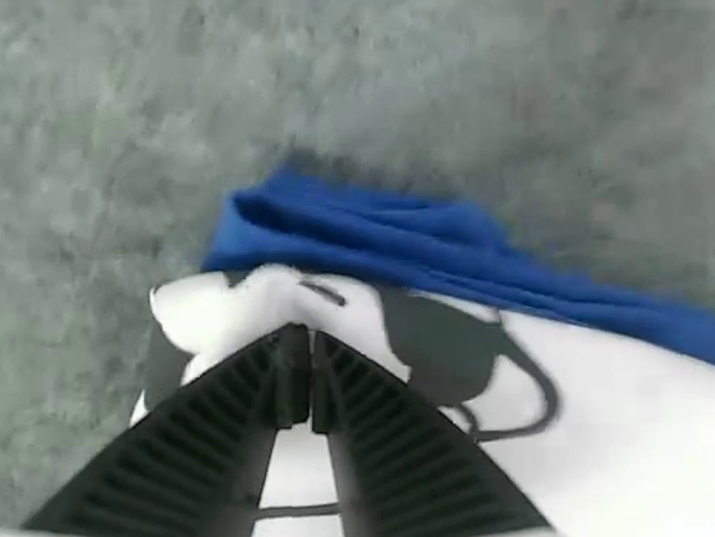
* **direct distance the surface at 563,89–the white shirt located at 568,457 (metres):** 0.083
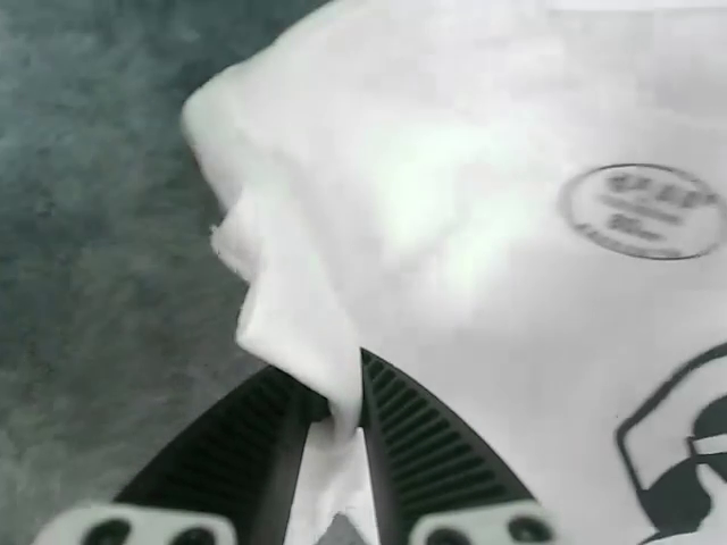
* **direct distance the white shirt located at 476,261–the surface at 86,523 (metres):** 0.103
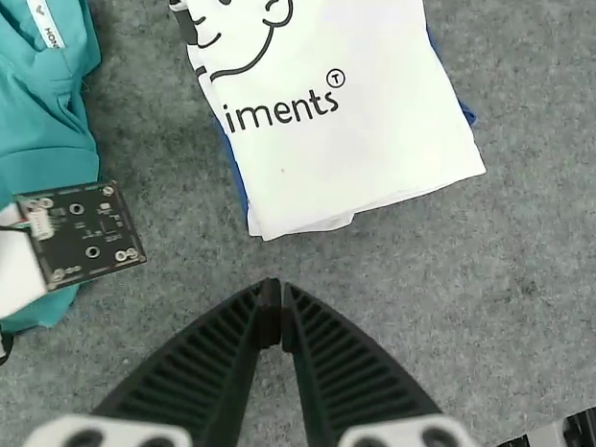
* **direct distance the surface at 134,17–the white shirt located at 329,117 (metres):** 0.139
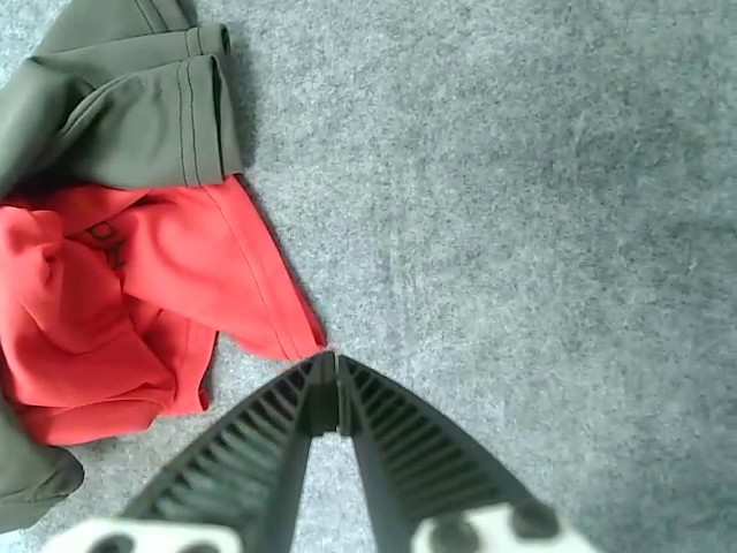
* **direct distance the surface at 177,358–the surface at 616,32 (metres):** 0.271
